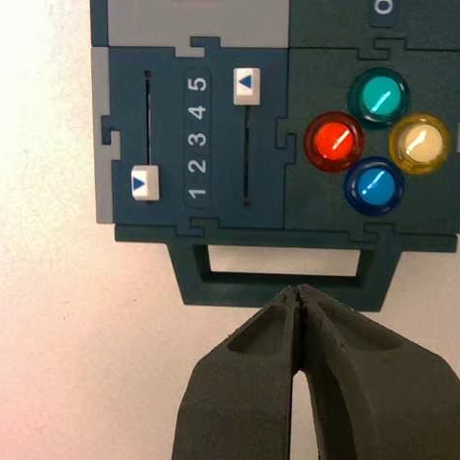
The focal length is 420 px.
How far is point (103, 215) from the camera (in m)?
0.245
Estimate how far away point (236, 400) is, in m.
0.071
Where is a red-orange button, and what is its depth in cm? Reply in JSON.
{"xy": [333, 143], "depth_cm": 22.5}
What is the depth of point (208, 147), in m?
0.237
